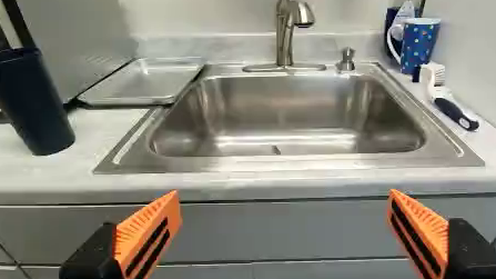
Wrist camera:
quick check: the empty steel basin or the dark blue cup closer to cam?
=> the dark blue cup
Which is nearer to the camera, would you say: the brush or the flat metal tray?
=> the brush
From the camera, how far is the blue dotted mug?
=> approximately 722 millimetres
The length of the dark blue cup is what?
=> approximately 187 millimetres
